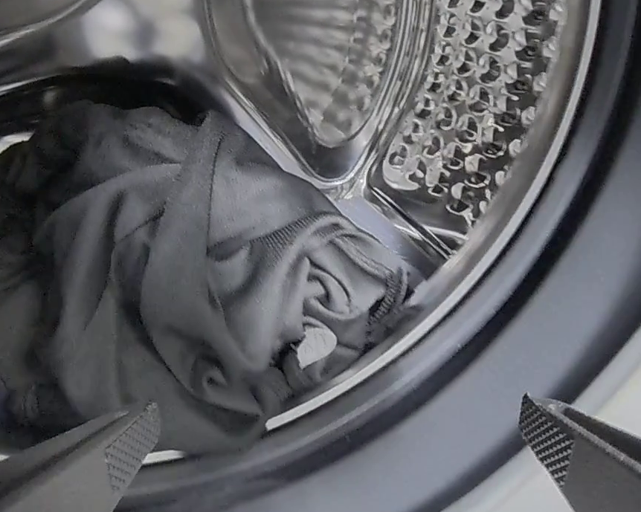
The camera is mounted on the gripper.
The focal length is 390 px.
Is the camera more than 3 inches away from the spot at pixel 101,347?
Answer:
Yes
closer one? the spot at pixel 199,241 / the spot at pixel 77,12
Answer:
spot at pixel 199,241
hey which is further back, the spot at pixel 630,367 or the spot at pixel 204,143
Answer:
spot at pixel 204,143
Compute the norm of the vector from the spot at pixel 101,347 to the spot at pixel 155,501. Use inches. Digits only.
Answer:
2.6
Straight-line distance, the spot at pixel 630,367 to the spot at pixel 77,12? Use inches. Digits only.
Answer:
13.1
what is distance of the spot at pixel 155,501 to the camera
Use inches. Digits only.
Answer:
5.3
